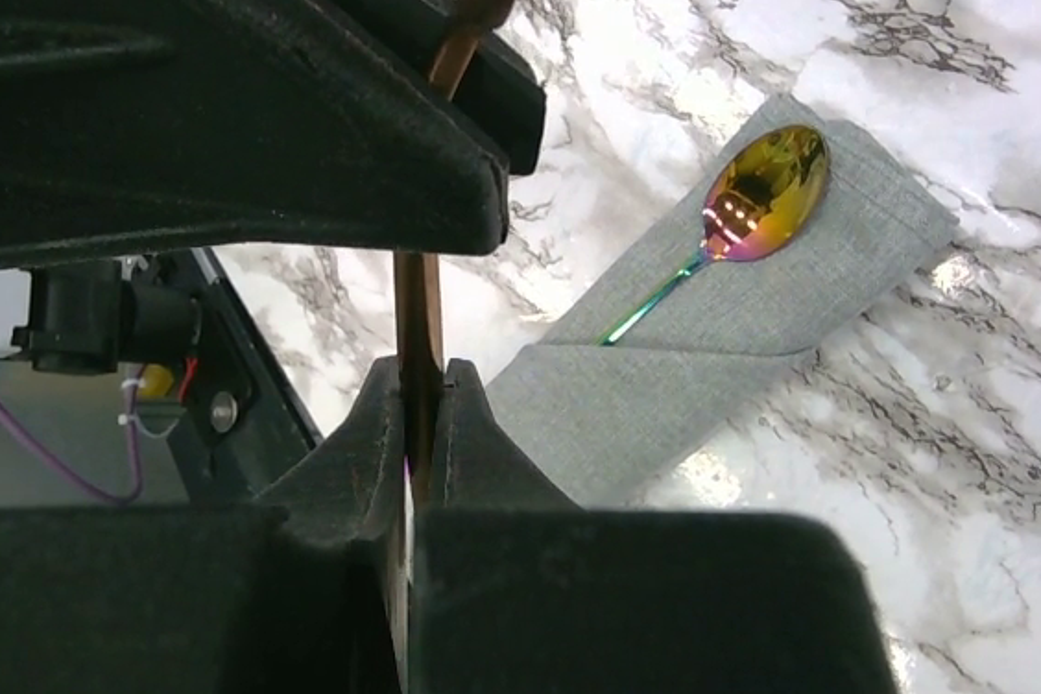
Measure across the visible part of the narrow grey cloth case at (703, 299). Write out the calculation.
True size ≈ 8.7 cm
Opposite edges: (643, 239), (780, 376)
Size in the image = √((780 - 643)² + (376 - 239)²) = 194 px
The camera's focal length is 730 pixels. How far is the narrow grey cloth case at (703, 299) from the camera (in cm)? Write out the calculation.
Distance from the camera = focal length × true size / size in the image = 730 × 8.7 / 194 = 32.7 cm
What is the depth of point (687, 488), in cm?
33.4
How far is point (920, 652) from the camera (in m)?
0.273
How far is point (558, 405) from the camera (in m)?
0.351
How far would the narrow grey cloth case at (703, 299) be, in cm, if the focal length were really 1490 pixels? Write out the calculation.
Distance from the camera = focal length × true size / size in the image = 1490 × 8.7 / 194 = 66.8 cm
